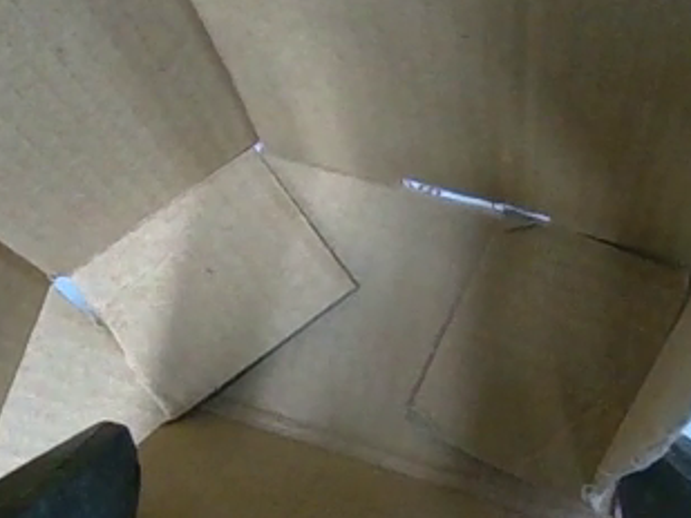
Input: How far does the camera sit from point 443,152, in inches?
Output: ~6.4 in
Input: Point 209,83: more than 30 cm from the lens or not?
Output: Nope
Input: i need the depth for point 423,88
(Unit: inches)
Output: ~5.6 in
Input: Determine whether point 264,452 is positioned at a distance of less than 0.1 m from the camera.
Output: Nope
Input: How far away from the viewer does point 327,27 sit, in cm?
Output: ~13.6 cm
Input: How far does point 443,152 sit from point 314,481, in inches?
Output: ~2.3 in
